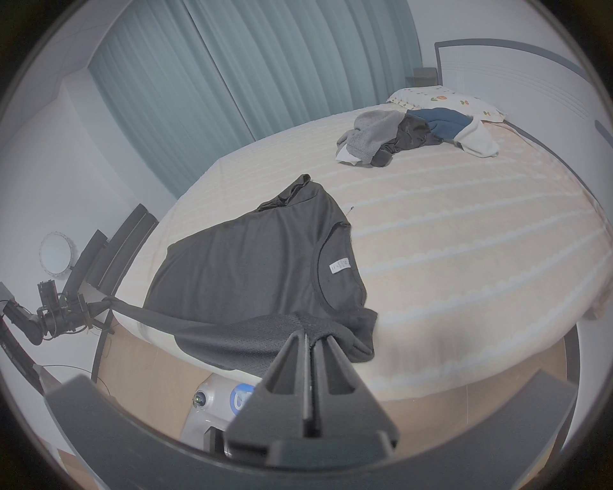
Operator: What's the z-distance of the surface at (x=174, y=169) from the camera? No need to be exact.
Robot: ~69 in
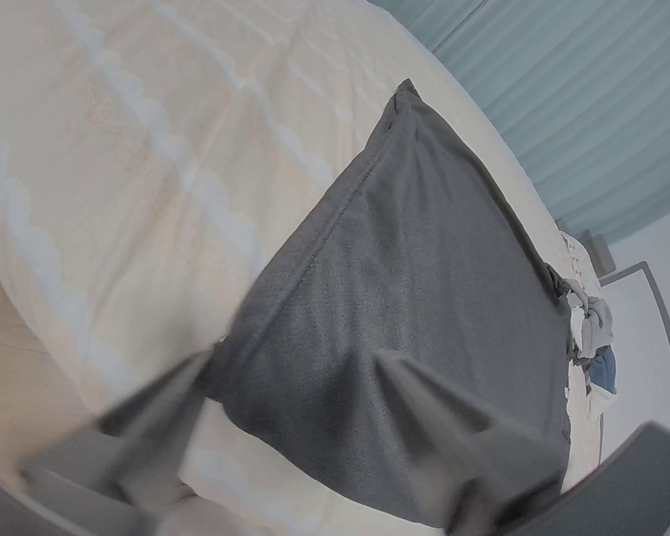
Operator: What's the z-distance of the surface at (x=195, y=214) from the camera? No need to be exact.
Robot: ~4 in
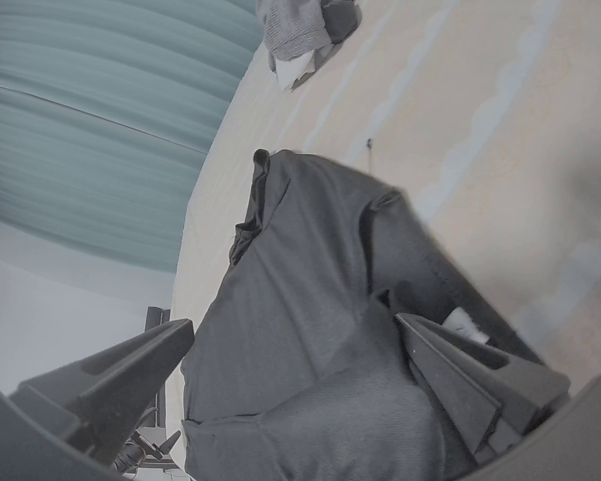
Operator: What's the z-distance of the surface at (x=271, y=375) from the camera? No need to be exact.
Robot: ~8 in
